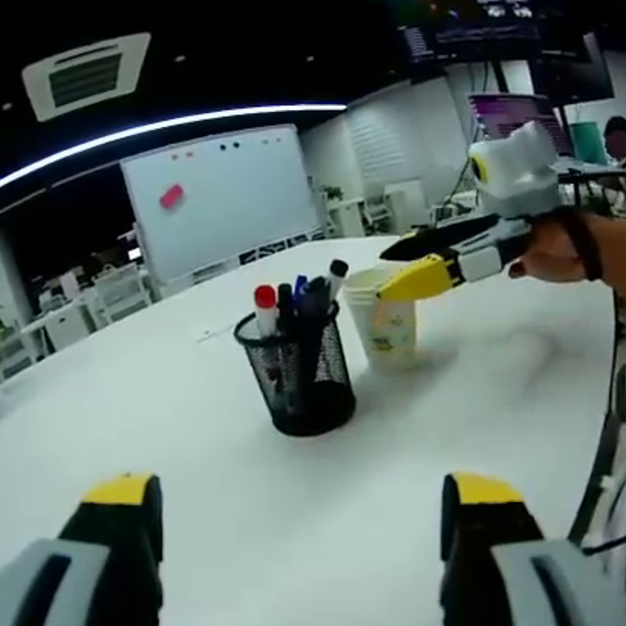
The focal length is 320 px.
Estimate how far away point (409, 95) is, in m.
4.176
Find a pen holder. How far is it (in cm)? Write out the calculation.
Pixel: (297, 365)
Opposite edges: (258, 379), (345, 363)
Size in pixels = √((345 - 258)² + (379 - 363)²) = 88 px
Actual size ≈ 7.2 cm
Distance = focal length × actual size / size in pixels = 320 × 7.2 / 88 = 26.2 cm
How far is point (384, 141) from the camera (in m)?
4.860
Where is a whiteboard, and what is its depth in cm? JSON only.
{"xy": [247, 199], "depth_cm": 141.8}
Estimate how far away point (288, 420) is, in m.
0.267
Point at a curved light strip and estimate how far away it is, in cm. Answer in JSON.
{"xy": [178, 120], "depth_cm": 338.3}
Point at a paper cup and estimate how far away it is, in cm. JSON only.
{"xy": [386, 322], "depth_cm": 29.3}
